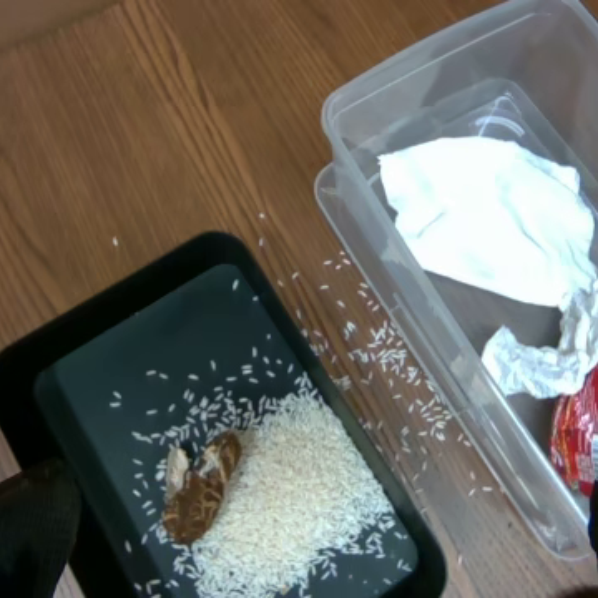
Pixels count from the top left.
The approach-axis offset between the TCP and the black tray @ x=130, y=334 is 26 cm.
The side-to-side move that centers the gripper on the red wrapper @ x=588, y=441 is 17 cm to the right.
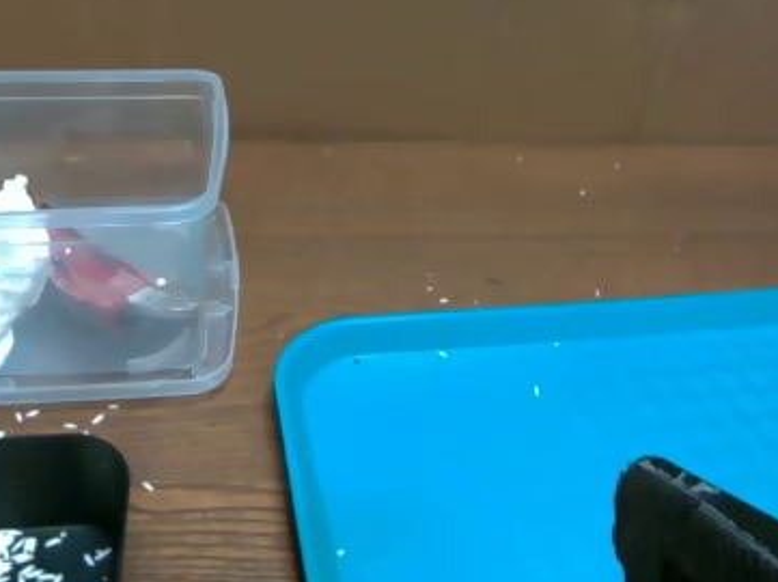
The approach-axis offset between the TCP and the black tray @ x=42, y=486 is 13 cm.
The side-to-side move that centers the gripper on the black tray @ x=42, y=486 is 9 cm to the left.
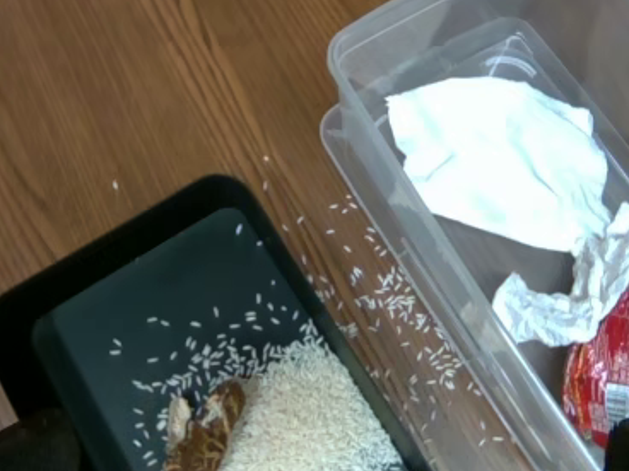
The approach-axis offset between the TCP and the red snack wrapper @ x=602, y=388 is 20 cm.
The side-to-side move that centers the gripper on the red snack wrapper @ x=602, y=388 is 16 cm to the right.
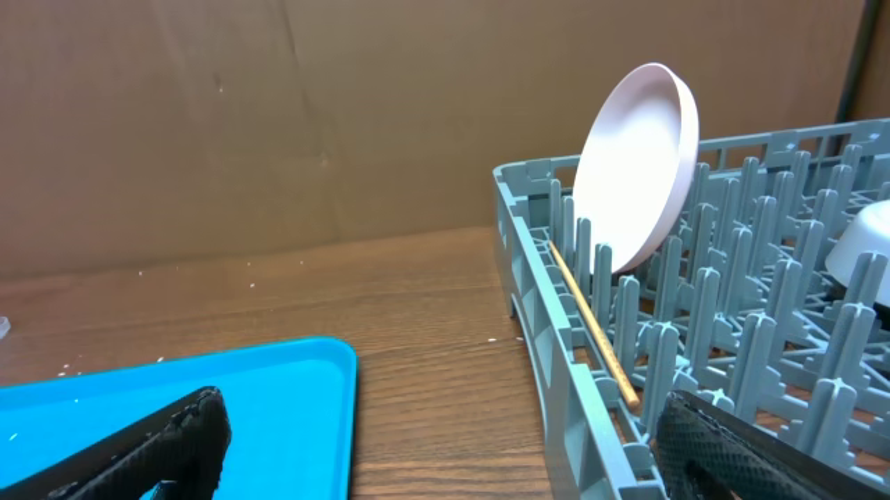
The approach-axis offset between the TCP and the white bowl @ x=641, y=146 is 33 cm.
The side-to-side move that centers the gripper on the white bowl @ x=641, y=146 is 18 cm to the right.
